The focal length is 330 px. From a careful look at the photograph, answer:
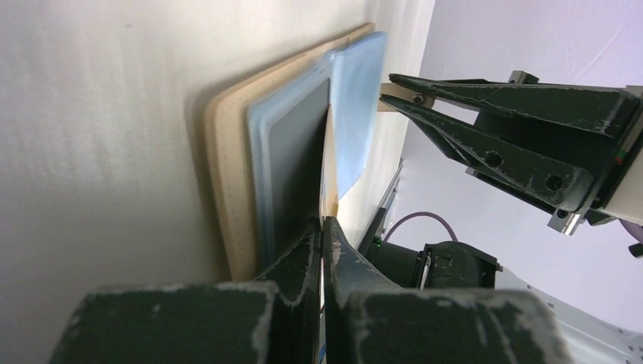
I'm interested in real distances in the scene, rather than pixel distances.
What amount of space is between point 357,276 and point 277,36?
7.6 centimetres

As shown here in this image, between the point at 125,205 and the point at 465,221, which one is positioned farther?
the point at 465,221

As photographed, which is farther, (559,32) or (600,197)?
(559,32)

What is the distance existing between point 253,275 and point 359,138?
0.373ft

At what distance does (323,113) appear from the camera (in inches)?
5.46

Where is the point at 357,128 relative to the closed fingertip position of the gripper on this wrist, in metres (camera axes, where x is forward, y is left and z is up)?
(0.042, -0.020, 0.050)

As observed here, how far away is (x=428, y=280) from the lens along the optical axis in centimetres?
36.9

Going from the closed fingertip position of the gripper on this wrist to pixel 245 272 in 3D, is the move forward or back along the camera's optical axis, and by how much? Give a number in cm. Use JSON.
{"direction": "back", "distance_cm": 4.3}

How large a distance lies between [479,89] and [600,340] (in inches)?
13.55

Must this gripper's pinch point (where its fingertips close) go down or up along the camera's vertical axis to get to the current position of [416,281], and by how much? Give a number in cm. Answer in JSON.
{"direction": "down", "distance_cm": 9.7}

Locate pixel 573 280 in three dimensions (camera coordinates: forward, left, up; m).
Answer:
(0.647, -0.492, -0.195)

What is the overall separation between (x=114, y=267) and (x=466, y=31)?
0.629 m

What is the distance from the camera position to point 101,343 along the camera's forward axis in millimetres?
30

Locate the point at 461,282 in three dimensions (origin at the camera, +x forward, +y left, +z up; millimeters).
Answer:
(354, -146, -108)

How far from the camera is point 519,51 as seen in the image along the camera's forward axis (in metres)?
0.540

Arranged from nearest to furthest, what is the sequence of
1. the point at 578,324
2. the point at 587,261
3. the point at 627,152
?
the point at 627,152, the point at 578,324, the point at 587,261

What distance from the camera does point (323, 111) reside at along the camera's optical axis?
138mm

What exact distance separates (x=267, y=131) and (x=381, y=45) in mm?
123

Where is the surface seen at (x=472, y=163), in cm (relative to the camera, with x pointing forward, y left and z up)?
(22.2, -9.9, 1.3)

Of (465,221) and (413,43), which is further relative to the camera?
(465,221)

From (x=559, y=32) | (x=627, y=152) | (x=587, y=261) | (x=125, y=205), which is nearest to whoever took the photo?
(x=125, y=205)

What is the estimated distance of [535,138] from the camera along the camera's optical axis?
0.185 metres

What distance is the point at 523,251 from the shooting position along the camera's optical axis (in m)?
0.661

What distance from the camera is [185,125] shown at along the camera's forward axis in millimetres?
74

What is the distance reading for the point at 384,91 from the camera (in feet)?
0.713

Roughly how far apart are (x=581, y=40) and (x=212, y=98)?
637 millimetres

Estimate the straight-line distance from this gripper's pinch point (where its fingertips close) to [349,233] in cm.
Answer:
16.3
